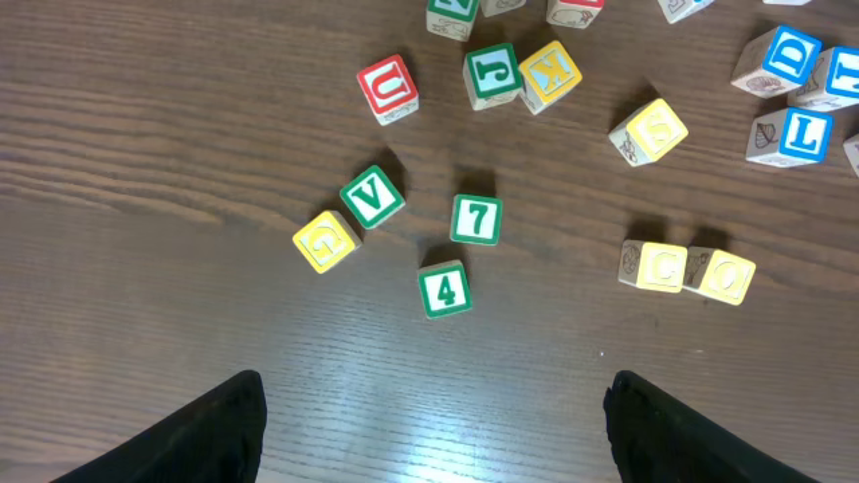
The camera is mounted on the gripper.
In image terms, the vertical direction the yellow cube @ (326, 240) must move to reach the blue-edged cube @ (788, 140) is up.
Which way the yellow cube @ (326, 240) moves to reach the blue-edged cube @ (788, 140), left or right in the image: right.
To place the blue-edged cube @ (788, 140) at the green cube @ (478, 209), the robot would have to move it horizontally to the left in the image.
